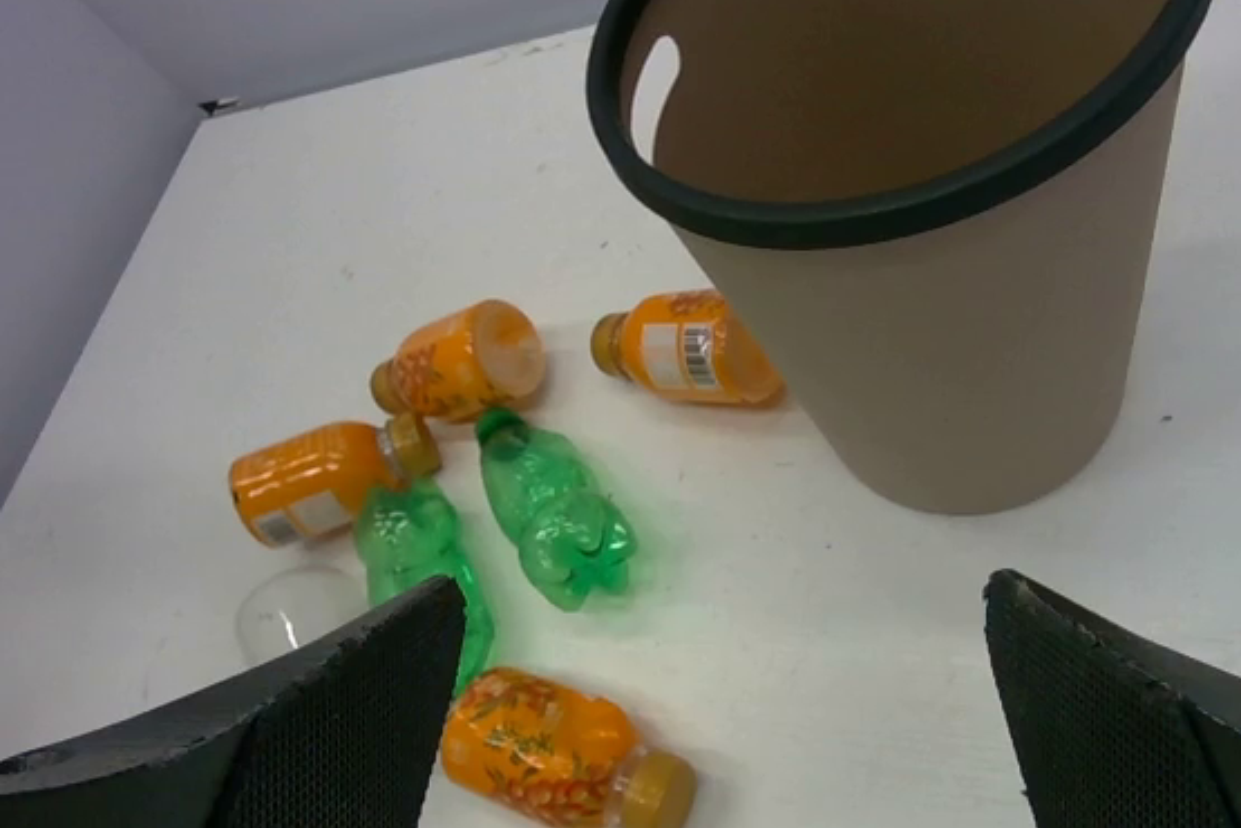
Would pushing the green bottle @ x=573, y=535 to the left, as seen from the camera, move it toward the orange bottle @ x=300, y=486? yes
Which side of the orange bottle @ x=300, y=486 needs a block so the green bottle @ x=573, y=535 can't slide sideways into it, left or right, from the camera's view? right
